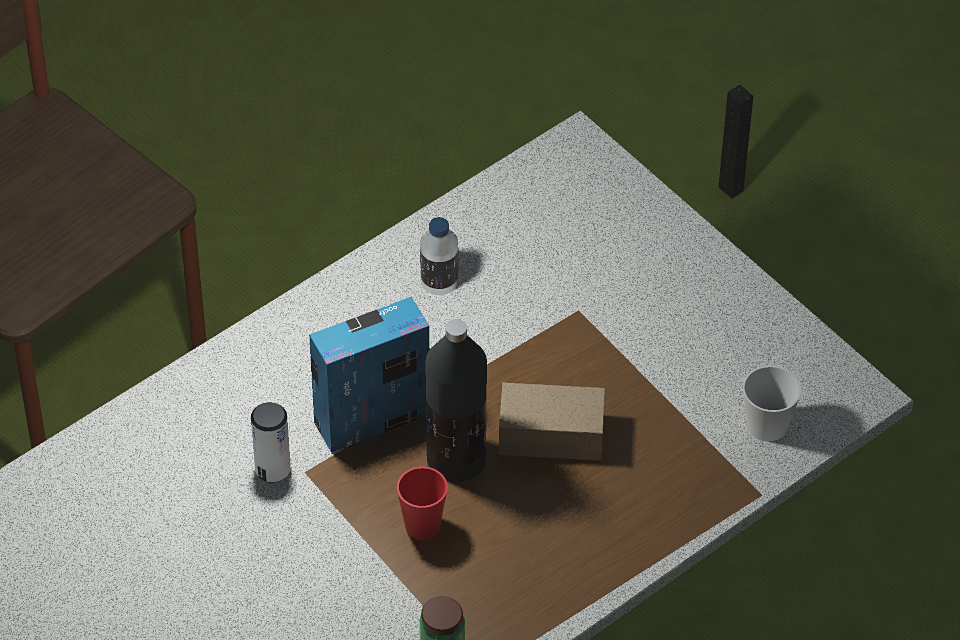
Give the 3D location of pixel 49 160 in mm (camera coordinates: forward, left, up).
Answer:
(5639, 758, 281)

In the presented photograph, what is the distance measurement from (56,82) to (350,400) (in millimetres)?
1907

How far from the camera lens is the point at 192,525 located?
4.68m

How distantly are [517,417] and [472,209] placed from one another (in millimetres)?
474

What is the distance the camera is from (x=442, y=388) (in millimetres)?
4568

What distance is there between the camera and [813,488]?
5769 millimetres

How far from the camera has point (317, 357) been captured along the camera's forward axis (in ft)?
15.22

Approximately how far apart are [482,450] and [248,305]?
4.602 feet

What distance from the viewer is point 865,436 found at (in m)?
4.80

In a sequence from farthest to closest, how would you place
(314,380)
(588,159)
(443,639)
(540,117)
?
(540,117)
(588,159)
(314,380)
(443,639)

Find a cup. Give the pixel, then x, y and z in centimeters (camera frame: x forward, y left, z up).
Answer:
[422, 501], at (468.2, 8.4, -26.5)

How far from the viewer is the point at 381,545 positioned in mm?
4664

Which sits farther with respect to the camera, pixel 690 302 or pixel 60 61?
pixel 60 61

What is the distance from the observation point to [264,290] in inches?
238.22

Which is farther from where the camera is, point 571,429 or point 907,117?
point 907,117

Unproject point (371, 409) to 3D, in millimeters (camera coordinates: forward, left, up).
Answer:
(4735, 160, -132)

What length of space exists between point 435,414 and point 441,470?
0.13 meters

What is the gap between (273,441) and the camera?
465.2 cm
